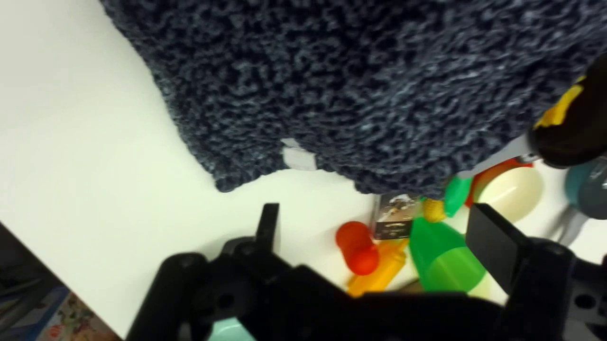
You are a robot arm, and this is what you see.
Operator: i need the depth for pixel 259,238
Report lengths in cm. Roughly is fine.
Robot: Maybe 13 cm.
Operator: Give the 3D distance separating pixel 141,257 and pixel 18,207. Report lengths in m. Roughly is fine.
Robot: About 0.13 m, straight-line.
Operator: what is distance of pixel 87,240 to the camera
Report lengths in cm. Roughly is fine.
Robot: Looks like 40 cm.
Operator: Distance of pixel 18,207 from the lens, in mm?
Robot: It's about 367 mm away.
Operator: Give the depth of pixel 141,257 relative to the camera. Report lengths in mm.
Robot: Looks like 416 mm.
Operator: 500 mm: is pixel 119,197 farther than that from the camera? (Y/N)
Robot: N
